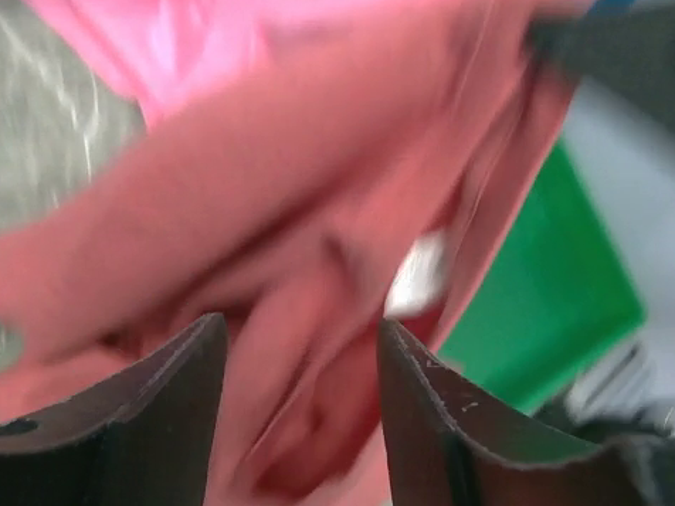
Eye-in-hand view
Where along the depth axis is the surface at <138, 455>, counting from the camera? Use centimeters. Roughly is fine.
8

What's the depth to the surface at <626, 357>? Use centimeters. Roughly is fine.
69

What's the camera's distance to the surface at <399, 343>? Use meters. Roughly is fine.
0.12

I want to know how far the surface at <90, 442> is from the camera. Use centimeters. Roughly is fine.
7

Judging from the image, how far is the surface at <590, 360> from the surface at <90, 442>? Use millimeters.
606

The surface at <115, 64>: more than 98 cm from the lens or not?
No

